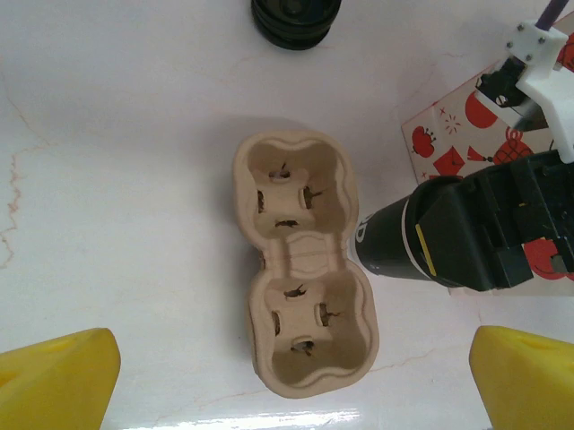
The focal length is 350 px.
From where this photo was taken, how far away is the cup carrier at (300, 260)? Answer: About 0.278 metres from the camera.
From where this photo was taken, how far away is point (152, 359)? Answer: Roughly 0.275 metres.
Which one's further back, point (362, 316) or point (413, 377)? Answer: point (413, 377)
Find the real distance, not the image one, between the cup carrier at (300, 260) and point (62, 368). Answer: Straight line: 0.212 metres.
